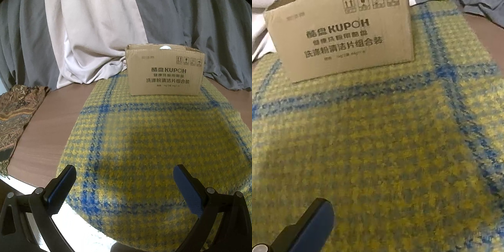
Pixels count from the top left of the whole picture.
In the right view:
- Please report the distance between the lens and the spot at pixel (325,185). Round it.
- 26cm
- Is the separation between the spot at pixel (260,98) and the camera under 81cm? (yes/no)
- yes
- how far away is the spot at pixel (400,175) from the camera in this shot
Round it.
- 25cm
- How far from the camera would you say the spot at pixel (422,158) is? Round it.
- 26cm
- How far is the spot at pixel (383,152) from where the picture was taken? Round it.
- 28cm
- How far back from the lens is the spot at pixel (352,201)? Round it.
- 24cm
- Tell me the distance between the camera and the spot at pixel (276,200). Round it.
- 26cm
